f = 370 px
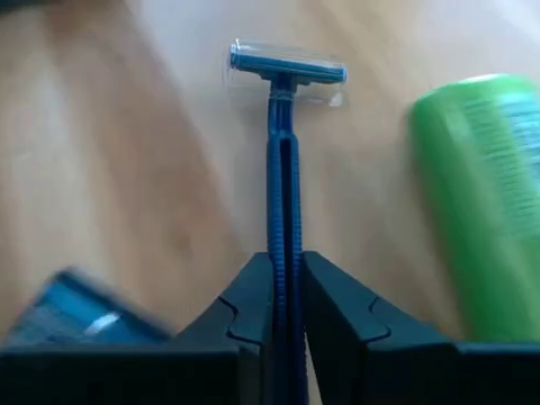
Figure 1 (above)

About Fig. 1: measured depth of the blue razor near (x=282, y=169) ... 11.1 cm.
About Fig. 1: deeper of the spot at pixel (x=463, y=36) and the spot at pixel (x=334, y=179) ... The spot at pixel (x=463, y=36).
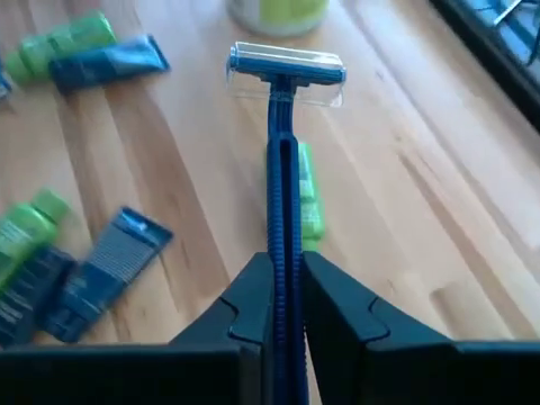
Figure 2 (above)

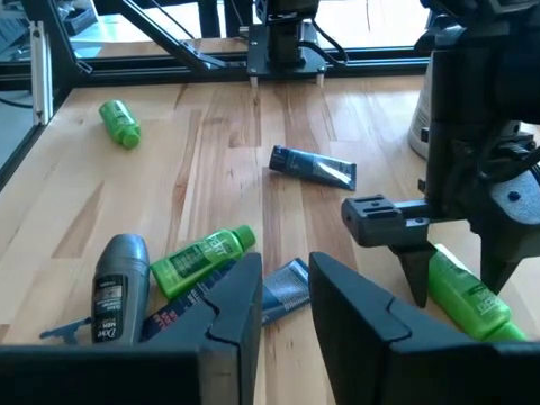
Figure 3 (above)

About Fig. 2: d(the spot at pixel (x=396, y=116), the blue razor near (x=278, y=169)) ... 27.0 cm.
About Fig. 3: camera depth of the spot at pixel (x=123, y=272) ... 29.3 cm.
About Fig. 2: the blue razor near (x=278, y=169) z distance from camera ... 10.9 cm.
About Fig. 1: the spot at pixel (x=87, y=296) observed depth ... 10.6 cm.
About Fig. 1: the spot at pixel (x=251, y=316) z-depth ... 6.6 cm.
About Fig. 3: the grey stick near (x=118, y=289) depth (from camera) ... 28.5 cm.
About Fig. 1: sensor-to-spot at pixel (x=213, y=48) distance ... 14.5 cm.
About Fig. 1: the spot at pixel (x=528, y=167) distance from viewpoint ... 9.3 cm.
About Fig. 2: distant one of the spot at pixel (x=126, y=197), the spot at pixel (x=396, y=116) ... The spot at pixel (x=396, y=116).
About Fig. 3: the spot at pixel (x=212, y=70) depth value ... 58.5 cm.
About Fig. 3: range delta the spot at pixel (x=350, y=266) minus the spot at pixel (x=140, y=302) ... 5.6 cm.
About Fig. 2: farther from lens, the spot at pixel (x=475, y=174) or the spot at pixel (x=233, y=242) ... The spot at pixel (x=475, y=174).
